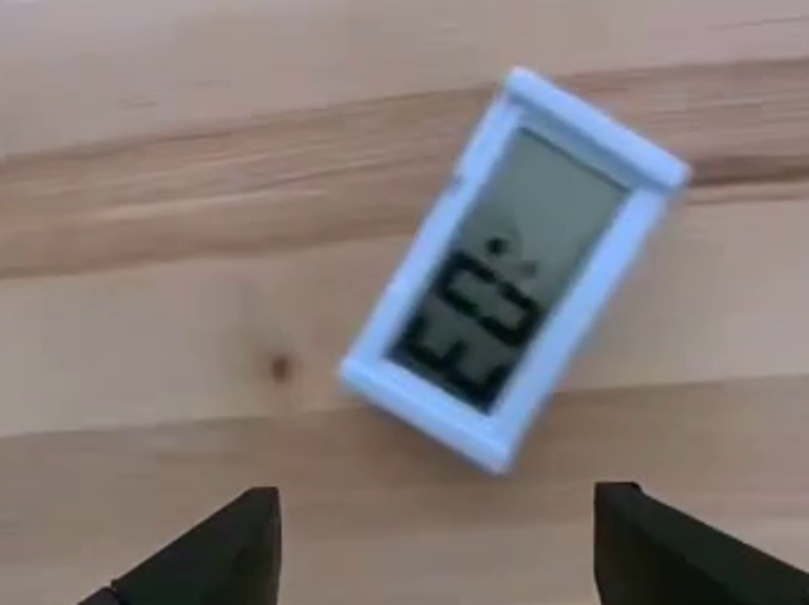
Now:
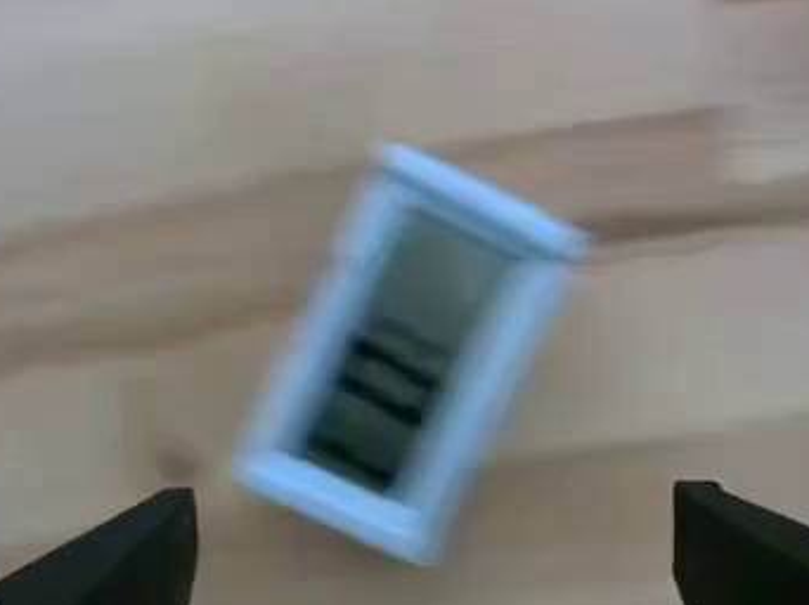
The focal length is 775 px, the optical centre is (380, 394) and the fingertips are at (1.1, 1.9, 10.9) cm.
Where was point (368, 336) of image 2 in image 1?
[476, 254]
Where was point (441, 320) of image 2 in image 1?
[549, 245]
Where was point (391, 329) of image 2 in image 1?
[499, 250]
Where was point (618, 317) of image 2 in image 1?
[719, 257]
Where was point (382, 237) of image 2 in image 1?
[500, 159]
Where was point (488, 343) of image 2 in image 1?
[589, 270]
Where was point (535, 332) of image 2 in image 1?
[635, 262]
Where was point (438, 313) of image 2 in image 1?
[547, 237]
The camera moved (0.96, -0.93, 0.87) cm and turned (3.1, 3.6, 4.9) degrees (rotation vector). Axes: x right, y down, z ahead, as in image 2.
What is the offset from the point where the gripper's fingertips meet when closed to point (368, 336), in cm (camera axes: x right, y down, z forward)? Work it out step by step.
Match in image 1: (476, 254)
Lens distortion: small
Without the rotation = (476, 254) rotated by (-3.1, -3.6, -4.9) degrees = (416, 292)
Disparity in x = 416 - 368 = 48 px
Pixels from centre = 416 - 380 = 36 px
Depth = (focal length * move right - pixels from centre * move ahead) / disparity = (775 * 0.96 - 36 * 0.87) / 48 = (744 - 31.32) / 48 = 712.68 / 48 = 14.8 cm
Right of the camera = (x - centre x) * depth / focal length = (368 - 380) * 14.8 / 775 = -0.2 cm
Down from the camera = (y - centre y) * depth / focal length = (336 - 394) * 14.8 / 775 = -1.1 cm
Offset = (right, down, depth) - fingertips = (-0.2, -1.1, 14.8) - (1.1, 1.9, 10.9) = (-1.3, -3.0, 3.9) cm
Between the fingers? no
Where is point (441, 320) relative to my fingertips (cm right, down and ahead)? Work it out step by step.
Match in image 1: (549, 245)
Lens distortion: small
Without the rotation = (549, 245) rotated by (-3.1, -3.6, -4.9) degrees = (486, 278)
Disparity in x = 486 - 441 = 45 px
Pixels from centre = 486 - 380 = 106 px
Depth = (focal length * move right - pixels from centre * move ahead) / disparity = (775 * 0.96 - 106 * 0.87) / 45 = (744 - 92.22) / 45 = 651.78 / 45 = 14.5 cm
Right of the camera = (x - centre x) * depth / focal length = (441 - 380) * 14.5 / 775 = 1.1 cm
Down from the camera = (y - centre y) * depth / focal length = (320 - 394) * 14.5 / 775 = -1.4 cm
Offset = (right, down, depth) - fingertips = (1.1, -1.4, 14.5) - (1.1, 1.9, 10.9) = (0.0, -3.3, 3.6) cm
Between the fingers? no
